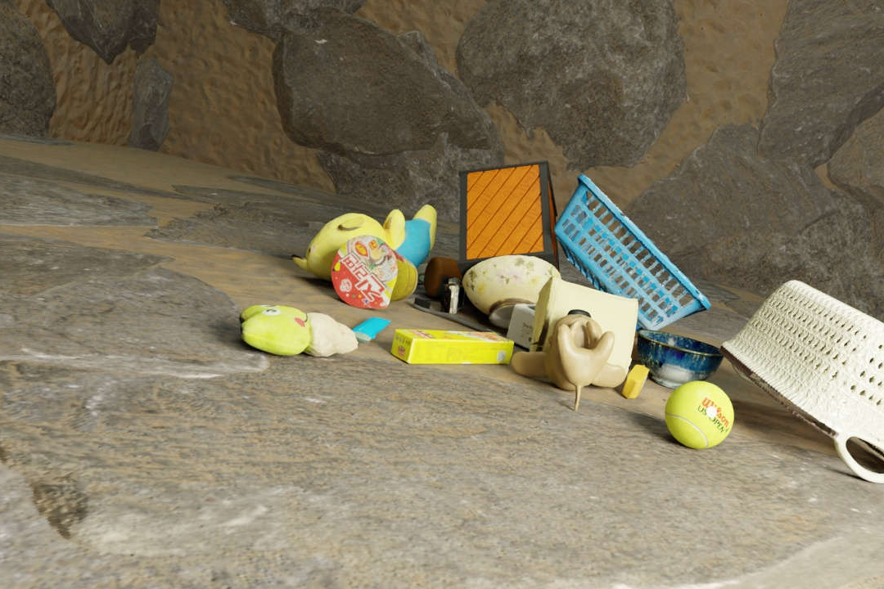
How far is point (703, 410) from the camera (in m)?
0.70
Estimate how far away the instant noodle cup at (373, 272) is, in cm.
108.1
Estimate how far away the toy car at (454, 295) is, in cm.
114.3
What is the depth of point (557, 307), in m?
0.87
